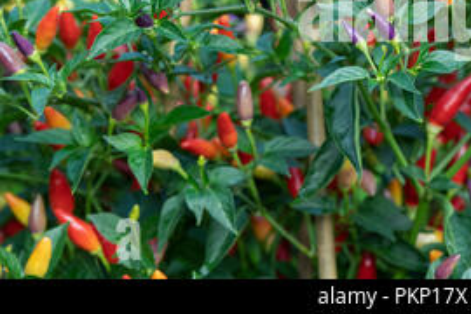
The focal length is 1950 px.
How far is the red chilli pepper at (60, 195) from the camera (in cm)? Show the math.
Endpoints: (52, 170), (66, 220)
Actual size ≈ 2.4 cm
Apparent size = sqrt((66 - 52)^2 + (220 - 170)^2) = 52 px
Distance = focal length * actual size / apparent size = 1950 * 2.4 / 52 = 90.0 cm
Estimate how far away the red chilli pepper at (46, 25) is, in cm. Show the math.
Endpoints: (53, 6), (41, 50)
Actual size ≈ 2.1 cm
Apparent size = sqrt((53 - 41)^2 + (50 - 6)^2) = 46 px
Distance = focal length * actual size / apparent size = 1950 * 2.1 / 46 = 89.0 cm
